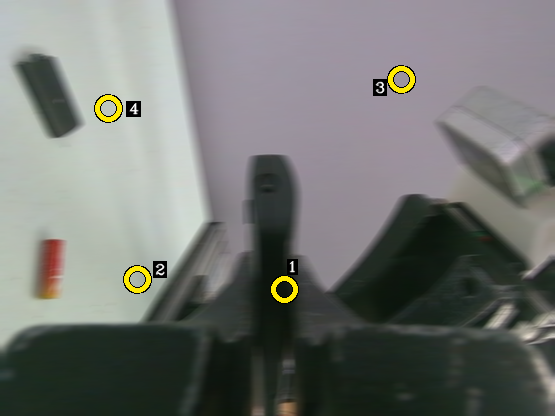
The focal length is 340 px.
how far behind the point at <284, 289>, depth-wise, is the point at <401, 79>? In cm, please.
about 56.1 cm

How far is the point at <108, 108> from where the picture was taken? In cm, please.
about 35.2 cm

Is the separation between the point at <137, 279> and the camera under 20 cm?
no

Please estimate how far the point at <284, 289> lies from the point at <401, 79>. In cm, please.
about 67.0 cm

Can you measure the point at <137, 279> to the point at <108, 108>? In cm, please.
about 18.9 cm

